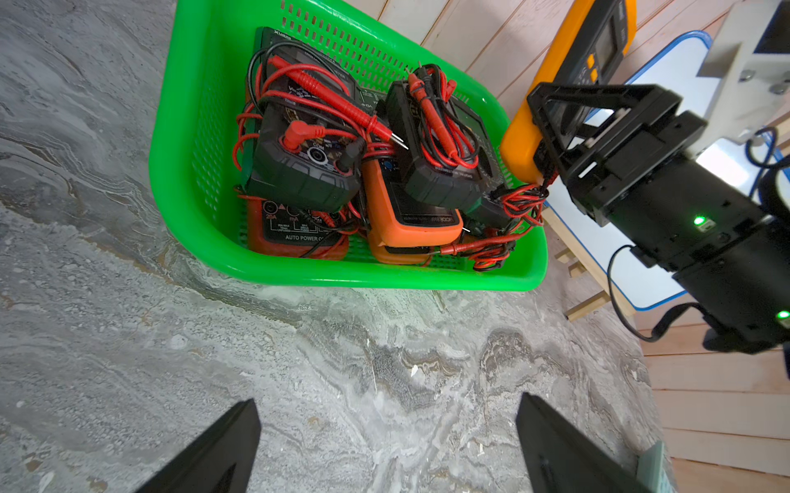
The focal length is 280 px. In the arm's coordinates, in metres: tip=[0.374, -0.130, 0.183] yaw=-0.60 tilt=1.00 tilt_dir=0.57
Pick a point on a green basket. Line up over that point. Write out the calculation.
Green basket: at (190, 167)
Where the gripper would land: (282, 394)
Error right in the image ≈ -0.088 m
Error up in the image ≈ 0.118 m
Image right, in the arm's axes = (cos(yaw), sin(yaw)) = (cos(-0.60), sin(-0.60)) = (0.825, -0.565)
Image up, in the arm's axes = (-sin(yaw), cos(yaw)) = (0.565, 0.825)
Move = error right × image right + error up × image up = -0.088 × (0.825, -0.565) + 0.118 × (0.565, 0.825) = (-0.006, 0.147) m
Target = tip + move = (0.374, -0.130) + (-0.006, 0.147) = (0.368, 0.017) m
Length of the move = √((-0.006)² + 0.147²) = 0.147 m
Already lined up (within 0.02 m)? 0.147 ≥ 0.02, so no
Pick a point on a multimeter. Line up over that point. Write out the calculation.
Multimeter: at (593, 38)
Where the gripper would land: (282, 394)
Error right in the image ≈ 0.154 m
Error up in the image ≈ 0.240 m
Image right, in the arm's axes = (cos(yaw), sin(yaw)) = (cos(-0.60), sin(-0.60)) = (0.825, -0.565)
Image up, in the arm's axes = (-sin(yaw), cos(yaw)) = (0.565, 0.825)
Move = error right × image right + error up × image up = 0.154 × (0.825, -0.565) + 0.240 × (0.565, 0.825) = (0.263, 0.111) m
Target = tip + move = (0.374, -0.130) + (0.263, 0.111) = (0.637, -0.019) m
Length of the move = √(0.263² + 0.111²) = 0.285 m
Already lined up (within 0.02 m)? 0.285 ≥ 0.02, so no
